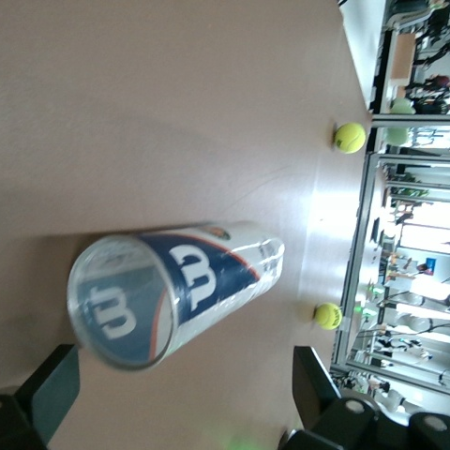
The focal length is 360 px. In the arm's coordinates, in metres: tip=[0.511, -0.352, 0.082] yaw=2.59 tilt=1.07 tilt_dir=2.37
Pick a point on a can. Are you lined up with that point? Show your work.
Can: at (145, 291)
Going straight down, the gripper lands at: (50, 318)
Error right in the picture ≈ 0.028 m
Error up in the picture ≈ 0.015 m
Picture right, in the arm's axes = (cos(yaw), sin(yaw)) = (cos(2.59), sin(2.59)) = (-0.852, 0.524)
Picture up, in the arm's axes = (-sin(yaw), cos(yaw)) = (-0.524, -0.852)
Move = error right * picture right + error up * picture up = 0.028 * (-0.852, 0.524) + 0.015 * (-0.524, -0.852) = (-0.032, 0.002) m
Goal = tip + move = (0.511, -0.352) + (-0.032, 0.002) = (0.479, -0.350) m
Length of the move = sqrt((-0.032)^2 + 0.002^2) = 0.032 m
Lined up (within 0.02 m)? 0.032 >= 0.02, so no
